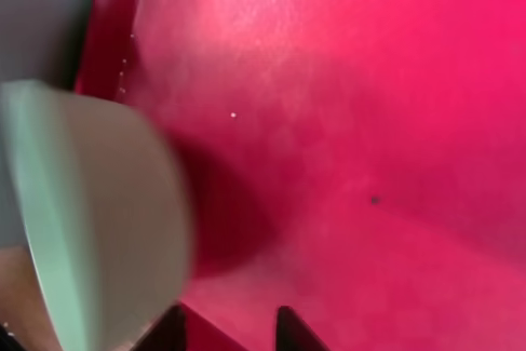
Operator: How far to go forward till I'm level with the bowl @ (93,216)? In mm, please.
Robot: 24 millimeters
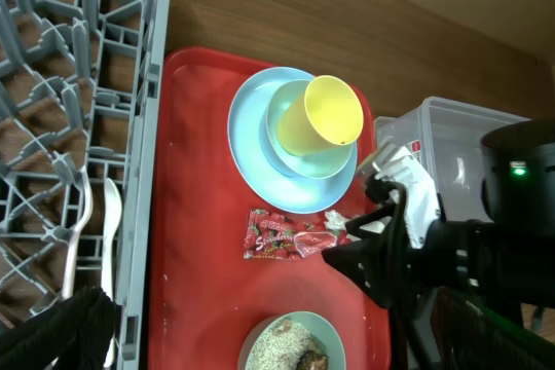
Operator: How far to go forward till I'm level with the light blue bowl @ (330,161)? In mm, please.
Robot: 302 millimeters
